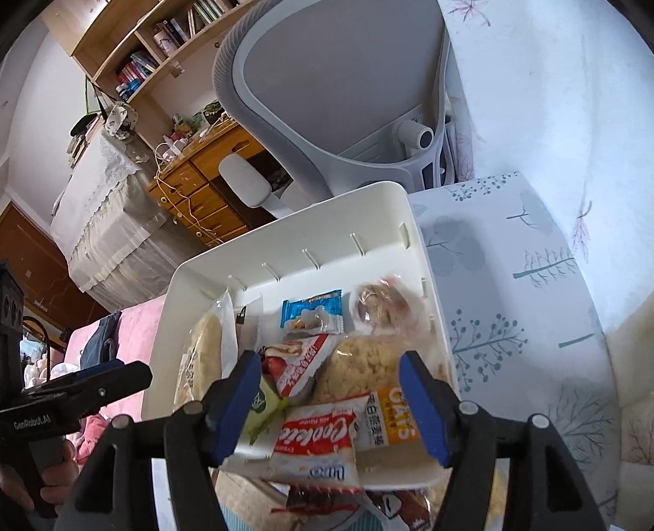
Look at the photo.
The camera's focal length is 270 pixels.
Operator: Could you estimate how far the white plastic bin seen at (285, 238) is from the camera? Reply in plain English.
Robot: It's roughly 0.298m from the lens.
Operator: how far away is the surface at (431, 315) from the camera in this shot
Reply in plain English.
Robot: Around 0.231m.
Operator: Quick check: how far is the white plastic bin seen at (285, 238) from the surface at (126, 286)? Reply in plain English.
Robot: Close to 1.863m.
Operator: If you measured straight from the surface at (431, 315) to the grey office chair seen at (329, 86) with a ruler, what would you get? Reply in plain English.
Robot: Around 0.339m.
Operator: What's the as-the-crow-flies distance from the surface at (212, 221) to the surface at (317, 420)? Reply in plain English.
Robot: I get 1.321m.
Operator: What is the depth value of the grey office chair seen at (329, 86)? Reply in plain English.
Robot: The camera is 0.329m from the grey office chair seen at (329, 86).
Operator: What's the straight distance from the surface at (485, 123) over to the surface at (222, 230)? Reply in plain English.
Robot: The distance is about 1.322m.
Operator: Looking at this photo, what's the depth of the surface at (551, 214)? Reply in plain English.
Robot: Roughly 0.228m.
